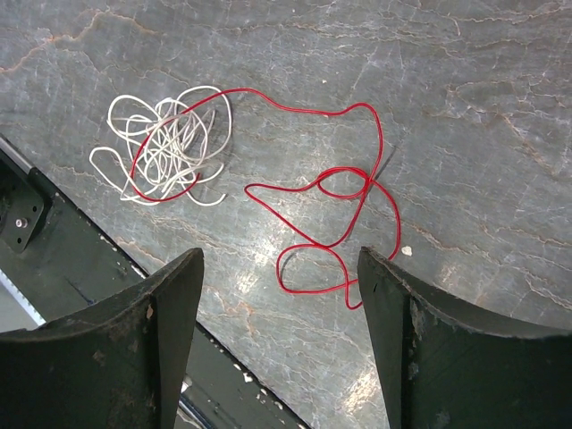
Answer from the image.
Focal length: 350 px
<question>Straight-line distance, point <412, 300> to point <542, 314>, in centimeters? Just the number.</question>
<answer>17.6</answer>
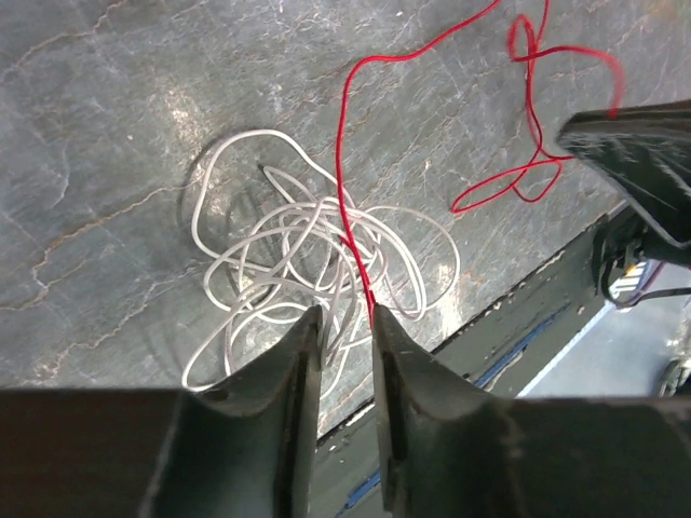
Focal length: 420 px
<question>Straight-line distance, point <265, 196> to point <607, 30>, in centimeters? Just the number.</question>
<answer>29.0</answer>
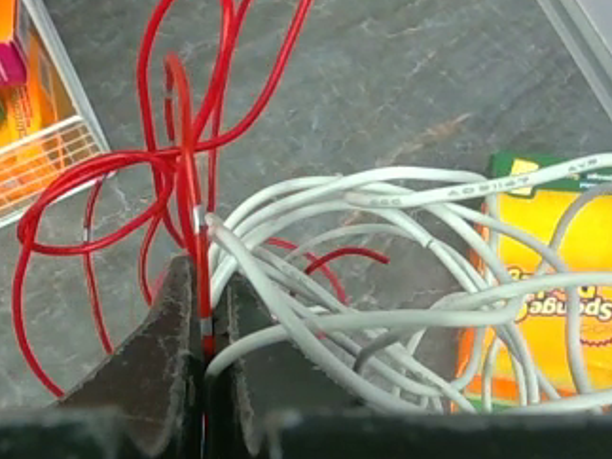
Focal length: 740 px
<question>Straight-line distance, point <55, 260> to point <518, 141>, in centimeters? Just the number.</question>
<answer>31.8</answer>
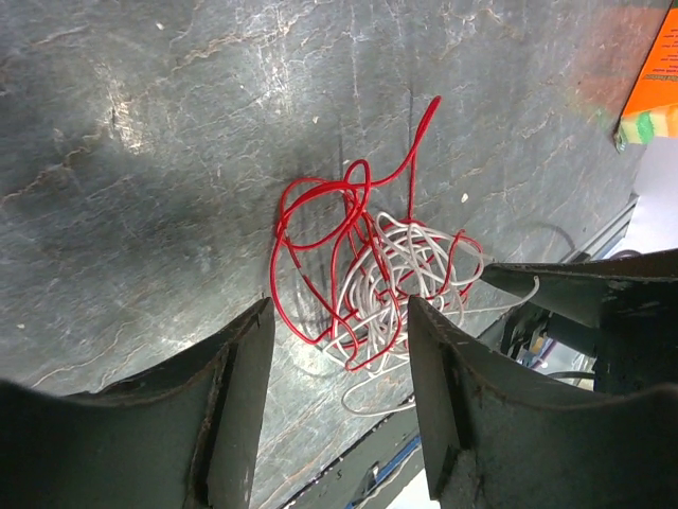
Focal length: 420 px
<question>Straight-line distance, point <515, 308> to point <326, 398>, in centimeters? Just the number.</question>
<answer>25.1</answer>
